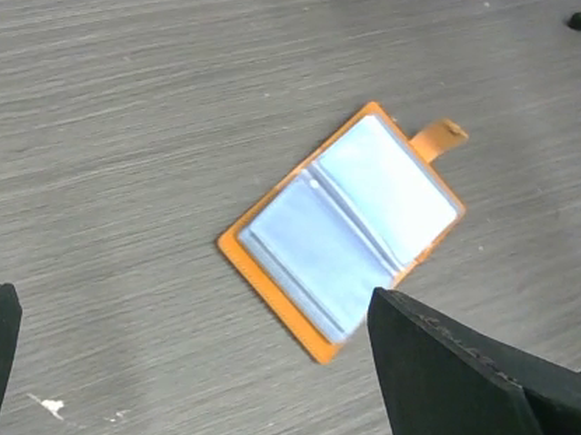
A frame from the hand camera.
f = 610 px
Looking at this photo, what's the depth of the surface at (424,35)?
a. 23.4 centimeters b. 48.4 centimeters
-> b. 48.4 centimeters
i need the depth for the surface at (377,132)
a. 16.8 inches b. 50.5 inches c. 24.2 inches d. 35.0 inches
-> a. 16.8 inches
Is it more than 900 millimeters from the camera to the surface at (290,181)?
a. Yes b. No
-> b. No
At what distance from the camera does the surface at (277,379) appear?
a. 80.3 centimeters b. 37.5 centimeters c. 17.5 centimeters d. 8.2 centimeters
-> b. 37.5 centimeters
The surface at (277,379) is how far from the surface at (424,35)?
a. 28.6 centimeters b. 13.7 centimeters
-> a. 28.6 centimeters
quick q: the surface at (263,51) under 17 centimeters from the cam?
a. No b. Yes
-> a. No
